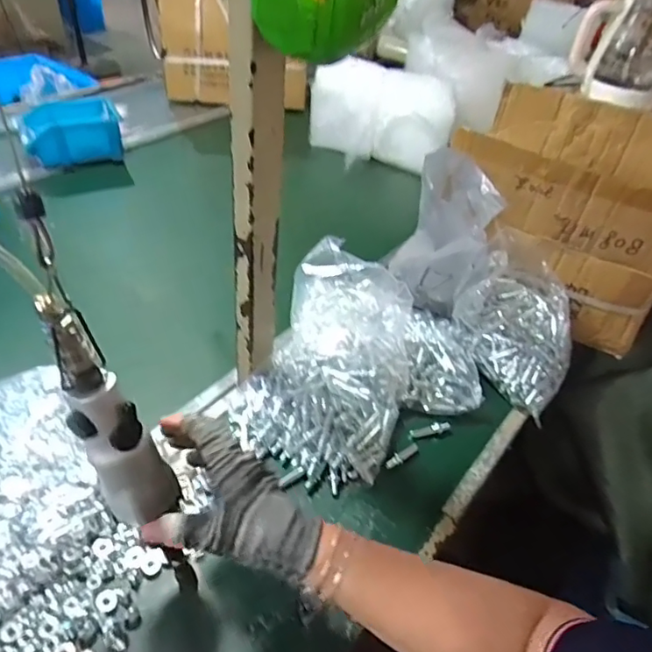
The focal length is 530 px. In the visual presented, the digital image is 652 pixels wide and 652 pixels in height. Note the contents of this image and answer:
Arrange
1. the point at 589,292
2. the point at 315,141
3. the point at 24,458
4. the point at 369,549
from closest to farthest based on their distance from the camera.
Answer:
1. the point at 369,549
2. the point at 24,458
3. the point at 589,292
4. the point at 315,141

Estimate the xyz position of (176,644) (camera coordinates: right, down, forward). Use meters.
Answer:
(-0.131, 0.280, 0.465)

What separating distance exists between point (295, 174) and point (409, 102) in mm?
306

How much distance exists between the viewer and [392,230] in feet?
3.557

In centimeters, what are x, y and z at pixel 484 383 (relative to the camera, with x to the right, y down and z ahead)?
(21.6, 7.9, 72.4)

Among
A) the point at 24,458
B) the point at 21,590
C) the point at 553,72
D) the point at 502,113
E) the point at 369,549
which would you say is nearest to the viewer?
the point at 369,549

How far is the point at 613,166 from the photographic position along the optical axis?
0.866 meters

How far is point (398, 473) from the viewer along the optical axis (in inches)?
23.91

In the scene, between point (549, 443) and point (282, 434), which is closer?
point (282, 434)

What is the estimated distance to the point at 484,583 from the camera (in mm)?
428

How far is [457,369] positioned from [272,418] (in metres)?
0.246

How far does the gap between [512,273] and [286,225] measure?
23.71 inches

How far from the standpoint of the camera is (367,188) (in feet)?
3.702

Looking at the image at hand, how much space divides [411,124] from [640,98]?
18.60 inches

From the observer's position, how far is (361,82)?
46.36 inches

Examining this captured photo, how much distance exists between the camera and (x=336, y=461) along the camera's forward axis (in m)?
0.587

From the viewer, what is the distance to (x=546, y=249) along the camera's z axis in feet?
2.391

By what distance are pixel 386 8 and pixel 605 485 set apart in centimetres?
95.5

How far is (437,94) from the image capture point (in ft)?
3.421

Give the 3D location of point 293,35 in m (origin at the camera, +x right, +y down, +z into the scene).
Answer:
(-0.021, -0.189, 0.344)

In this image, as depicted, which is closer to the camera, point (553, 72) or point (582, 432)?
point (582, 432)

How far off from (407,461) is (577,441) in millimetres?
648

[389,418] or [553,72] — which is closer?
[389,418]
